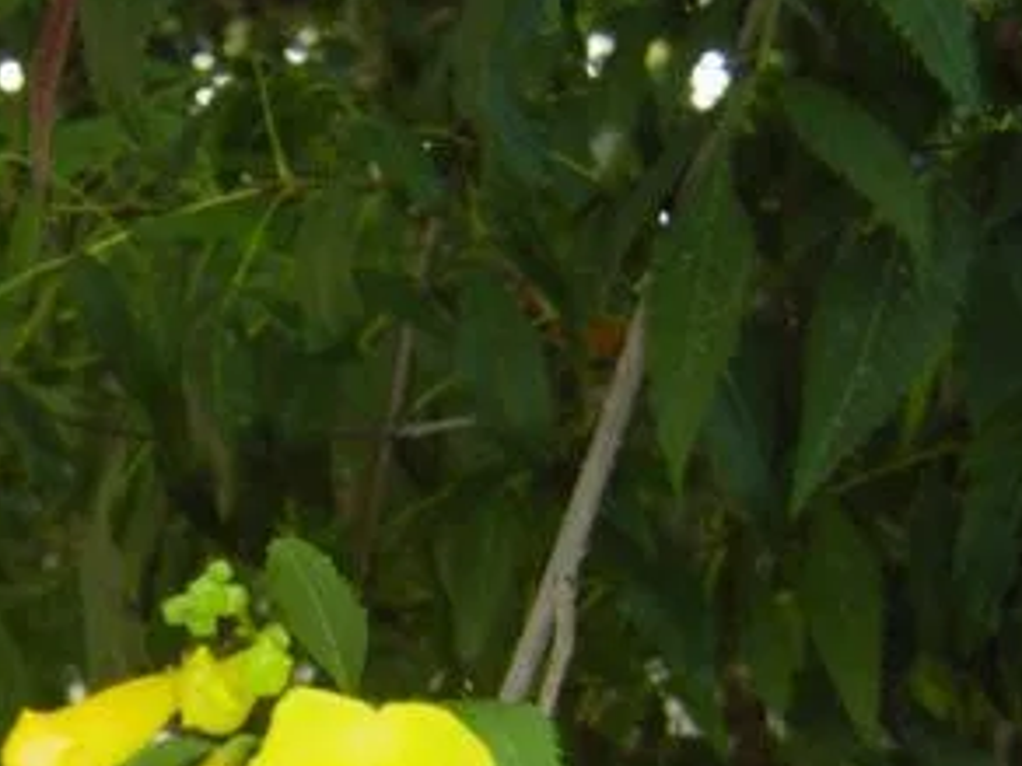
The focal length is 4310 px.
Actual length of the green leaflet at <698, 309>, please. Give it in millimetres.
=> 66 mm
